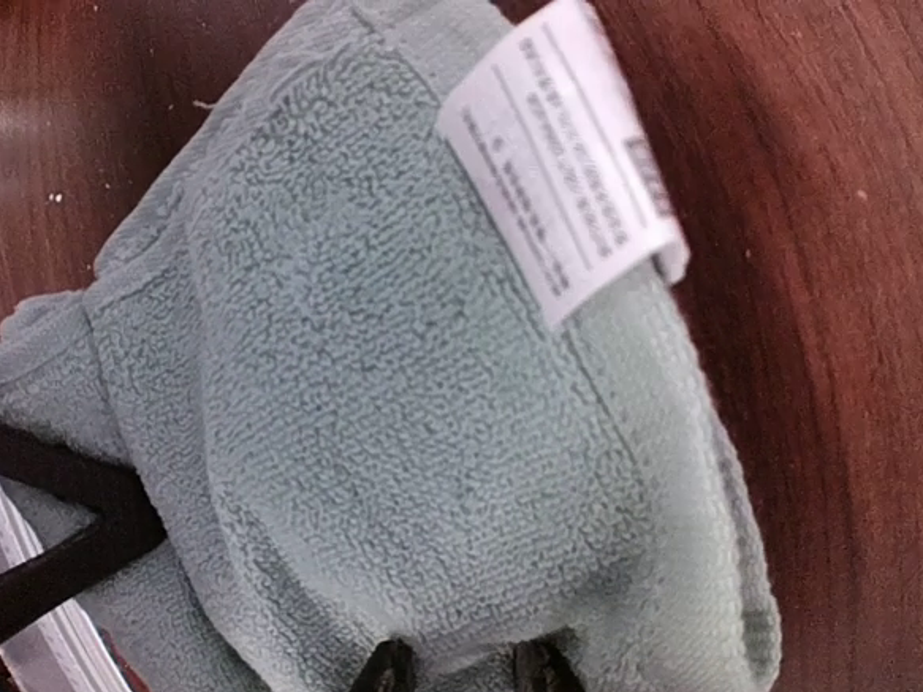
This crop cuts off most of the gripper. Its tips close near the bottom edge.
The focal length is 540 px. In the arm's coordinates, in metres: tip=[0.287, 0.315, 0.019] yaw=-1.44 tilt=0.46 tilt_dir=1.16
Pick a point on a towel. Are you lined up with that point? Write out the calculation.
Towel: at (320, 363)
Spot straight below the gripper: (466, 664)
Error right in the picture ≈ -0.021 m
Error up in the picture ≈ 0.058 m
Picture right, in the arm's axes = (cos(yaw), sin(yaw)) = (cos(-1.44), sin(-1.44)) = (0.130, -0.991)
Picture up, in the arm's axes = (-sin(yaw), cos(yaw)) = (0.991, 0.130)
Move = error right × picture right + error up × picture up = -0.021 × (0.130, -0.991) + 0.058 × (0.991, 0.130) = (0.055, 0.028) m
Goal = tip + move = (0.287, 0.315) + (0.055, 0.028) = (0.342, 0.343) m
Distance to move = √(0.055² + 0.028²) = 0.062 m
Lined up (within 0.02 m)? 0.062 ≥ 0.02, so no
